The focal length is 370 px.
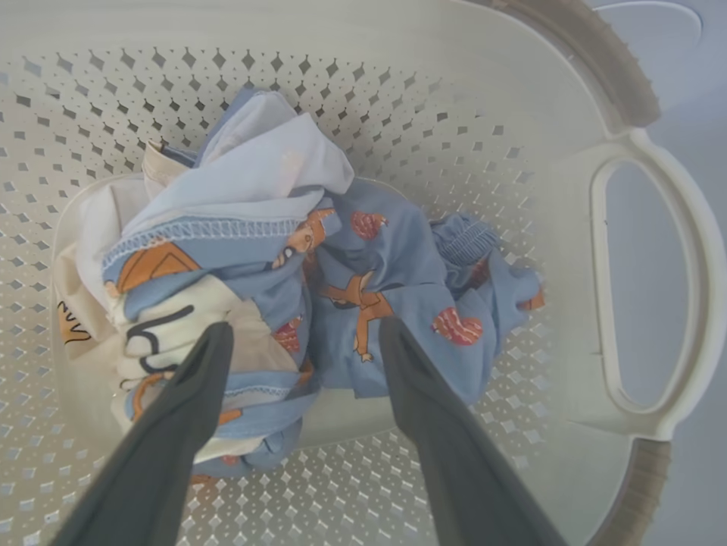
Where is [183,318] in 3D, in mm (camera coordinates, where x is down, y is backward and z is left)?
(15, -115, 58)

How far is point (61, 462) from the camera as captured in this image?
157 millimetres

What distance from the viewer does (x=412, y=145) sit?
7.49 inches

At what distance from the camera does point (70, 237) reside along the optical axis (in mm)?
170

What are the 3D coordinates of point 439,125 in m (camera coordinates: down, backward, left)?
(-0.068, -0.175, -0.035)

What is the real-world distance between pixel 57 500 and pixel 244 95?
19.4 cm

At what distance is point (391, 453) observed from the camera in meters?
0.215

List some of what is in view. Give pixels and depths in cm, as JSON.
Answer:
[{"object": "clothes", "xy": [286, 249], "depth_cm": 13.2}]

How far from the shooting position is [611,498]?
13.8cm

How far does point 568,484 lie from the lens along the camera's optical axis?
0.500 feet

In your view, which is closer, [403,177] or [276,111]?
[276,111]

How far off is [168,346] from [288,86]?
0.114 meters

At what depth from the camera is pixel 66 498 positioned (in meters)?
0.150

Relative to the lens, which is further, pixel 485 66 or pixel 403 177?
pixel 403 177

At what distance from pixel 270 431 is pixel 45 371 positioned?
0.123 meters

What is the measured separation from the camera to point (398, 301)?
15.4cm

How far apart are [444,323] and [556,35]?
0.106 meters

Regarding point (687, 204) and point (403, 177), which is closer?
point (687, 204)
